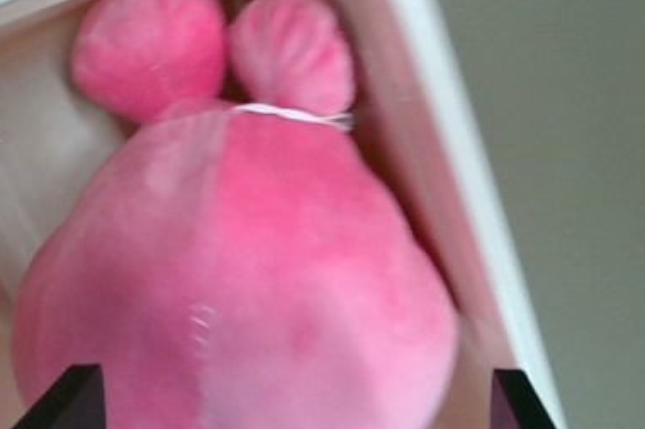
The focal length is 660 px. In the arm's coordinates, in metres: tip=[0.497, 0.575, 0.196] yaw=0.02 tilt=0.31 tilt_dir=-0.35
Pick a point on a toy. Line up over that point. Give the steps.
Toy: at (252, 292)
Where the gripper would land: (271, 305)
Gap right in the image ≈ -0.006 m
Gap up in the image ≈ 0.004 m
Image right, in the arm's axes = (cos(yaw), sin(yaw)) = (cos(0.02), sin(0.02)) = (1.000, 0.020)
Image up, in the arm's axes = (-sin(yaw), cos(yaw)) = (-0.020, 1.000)
Move = gap right × image right + gap up × image up = -0.006 × (1.000, 0.020) + 0.004 × (-0.020, 1.000) = (-0.006, 0.004) m
Target = tip + move = (0.497, 0.575) + (-0.006, 0.004) = (0.491, 0.579) m
Distance to move = √((-0.006)² + 0.004²) = 0.007 m
Lined up already (within 0.02 m)? 0.007 < 0.02, so yes
